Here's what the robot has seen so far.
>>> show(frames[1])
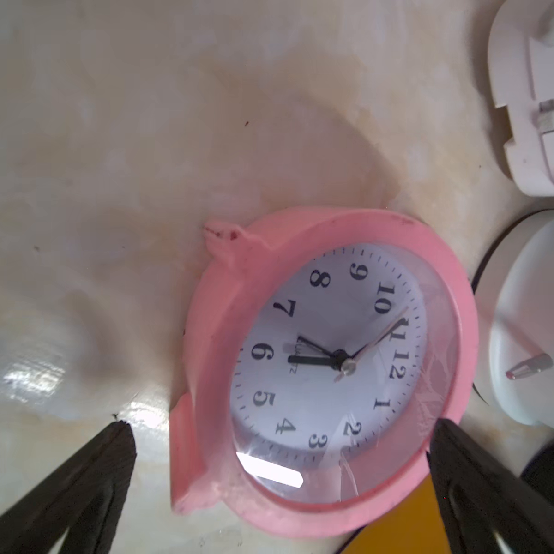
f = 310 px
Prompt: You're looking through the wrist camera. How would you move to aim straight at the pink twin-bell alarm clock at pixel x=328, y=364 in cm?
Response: 1.7 cm right, 1.4 cm up

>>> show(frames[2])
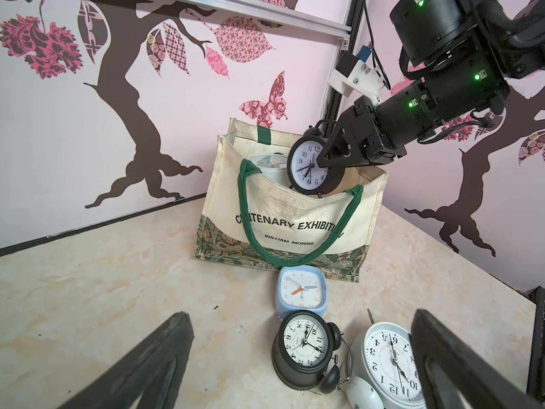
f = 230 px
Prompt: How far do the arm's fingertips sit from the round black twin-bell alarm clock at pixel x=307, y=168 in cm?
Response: 28.6 cm

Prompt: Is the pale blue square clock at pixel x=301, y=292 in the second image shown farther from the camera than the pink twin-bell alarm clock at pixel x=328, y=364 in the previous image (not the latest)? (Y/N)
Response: Y

